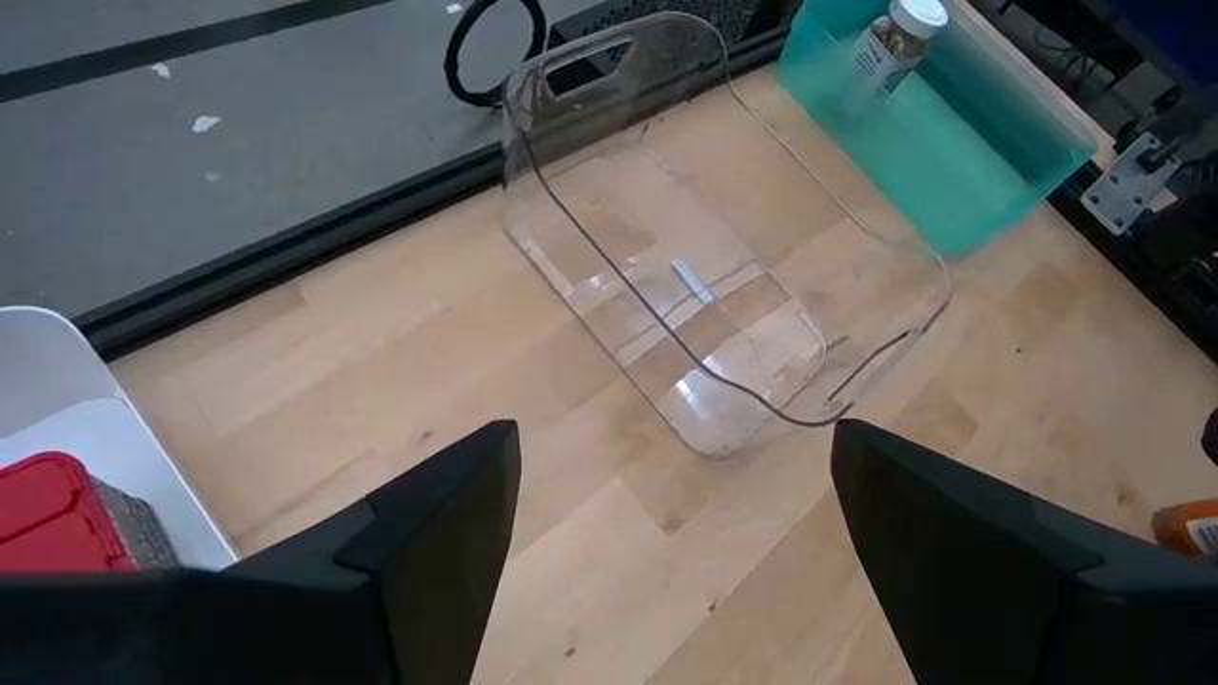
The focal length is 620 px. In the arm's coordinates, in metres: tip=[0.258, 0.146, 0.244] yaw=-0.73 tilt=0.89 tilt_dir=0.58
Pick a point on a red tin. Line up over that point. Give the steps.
Red tin: pixel (58, 512)
Spot straight below the gripper: (490, 607)
Gap right in the image ≈ -0.164 m
Gap up in the image ≈ 0.017 m
Image right, in the arm's axes = (cos(yaw), sin(yaw)) = (cos(-0.73), sin(-0.73)) = (0.745, -0.667)
Image up, in the arm's axes = (-sin(yaw), cos(yaw)) = (0.667, 0.745)
Move = gap right × image right + gap up × image up = -0.164 × (0.745, -0.667) + 0.017 × (0.667, 0.745) = (-0.111, 0.122) m
New position = tip + move = (0.258, 0.146) + (-0.111, 0.122) = (0.147, 0.268) m
Length of the move = √((-0.111)² + 0.122²) = 0.165 m
Lined up before moving (within 0.02 m)? 0.165 ≥ 0.02, so no
